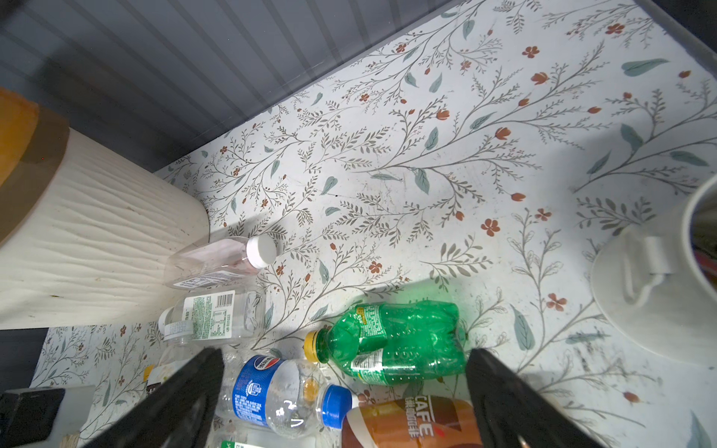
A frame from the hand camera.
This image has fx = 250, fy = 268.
Picture this frame reflected across its horizontal center line. On which side of the green bottle at (392, 344), left or right, does the white-capped bottle at (235, 257) land?

left

Would a right-to-left scan of this photo reach the white-capped bottle at (235, 257) before the green bottle at (392, 344)?

no

